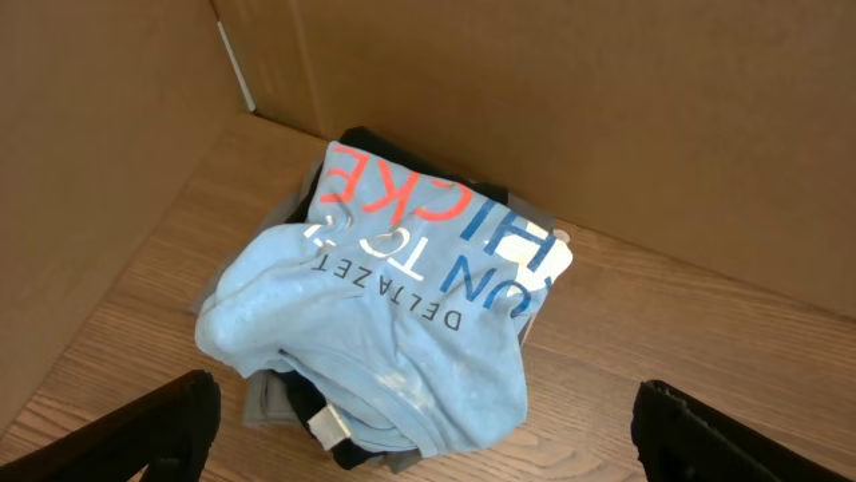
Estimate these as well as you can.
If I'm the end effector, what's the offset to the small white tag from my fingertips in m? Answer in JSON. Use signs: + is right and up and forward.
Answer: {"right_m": -0.076, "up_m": -0.197, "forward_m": 0.161}
